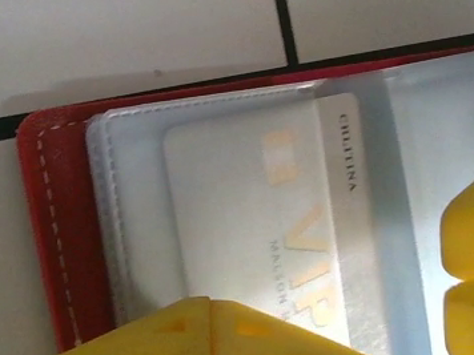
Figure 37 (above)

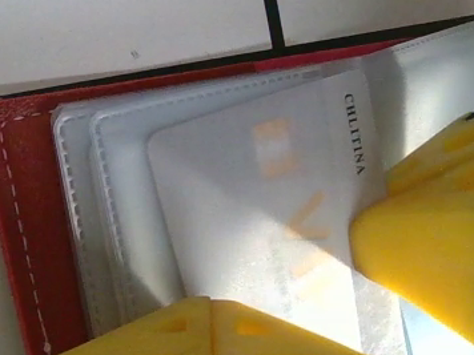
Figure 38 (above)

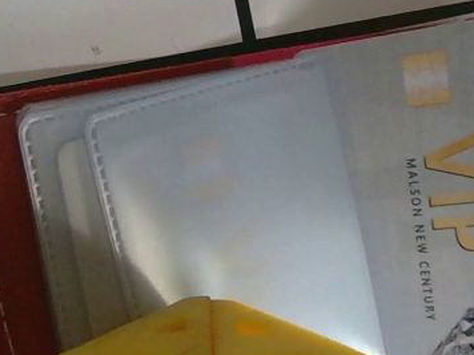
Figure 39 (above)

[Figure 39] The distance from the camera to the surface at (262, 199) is 10.2 cm.
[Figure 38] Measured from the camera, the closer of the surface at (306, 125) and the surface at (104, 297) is the surface at (104, 297).
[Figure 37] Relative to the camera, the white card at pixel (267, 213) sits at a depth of 10.8 cm.
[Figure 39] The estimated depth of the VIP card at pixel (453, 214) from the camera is 11.6 cm.
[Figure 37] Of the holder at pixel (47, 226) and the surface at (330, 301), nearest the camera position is the holder at pixel (47, 226).
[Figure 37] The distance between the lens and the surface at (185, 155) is 9.7 cm.
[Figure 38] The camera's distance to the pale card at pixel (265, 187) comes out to 10.4 cm.
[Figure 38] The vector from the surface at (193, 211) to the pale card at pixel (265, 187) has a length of 1.7 cm.
